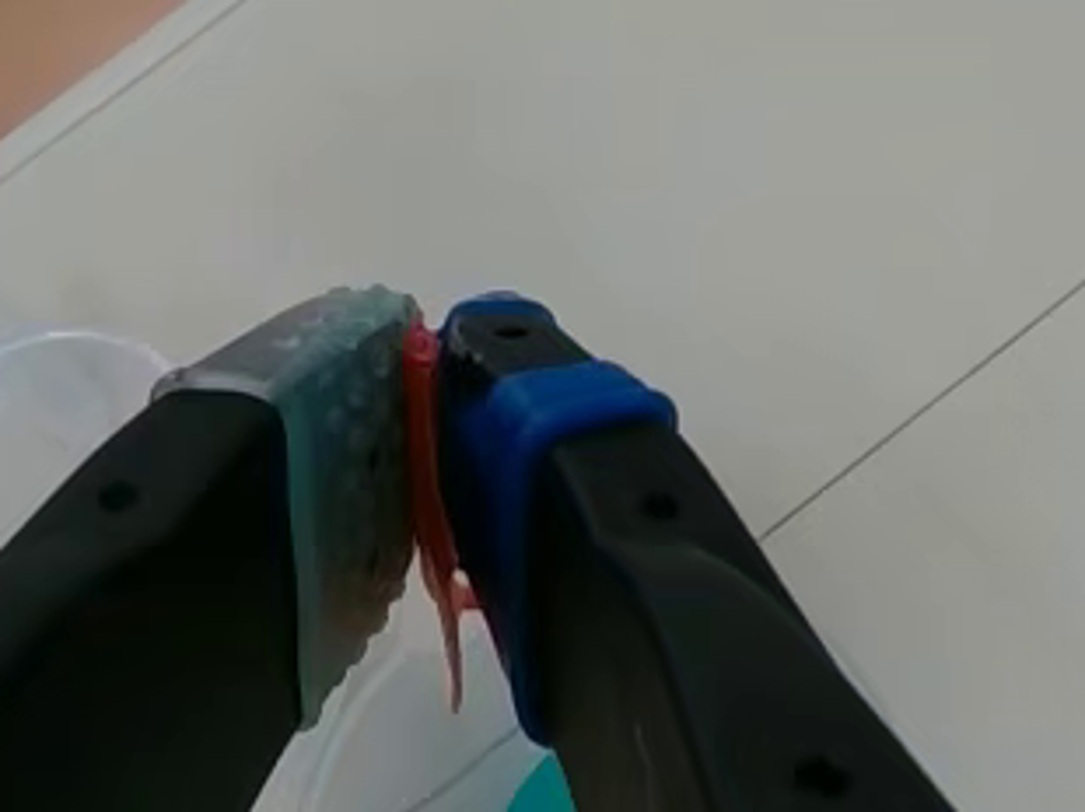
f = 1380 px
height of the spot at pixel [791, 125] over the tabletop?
0.0 inches
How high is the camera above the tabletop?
11.2 inches
